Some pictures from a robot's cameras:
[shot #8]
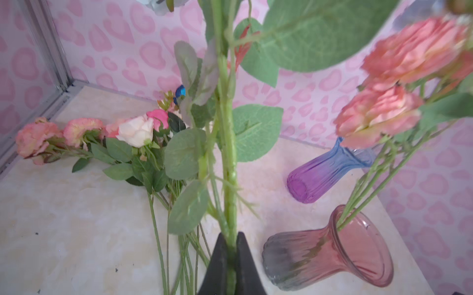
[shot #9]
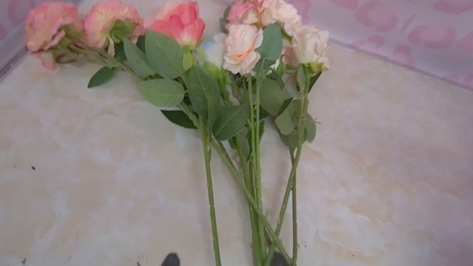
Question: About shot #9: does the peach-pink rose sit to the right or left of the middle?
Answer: Left

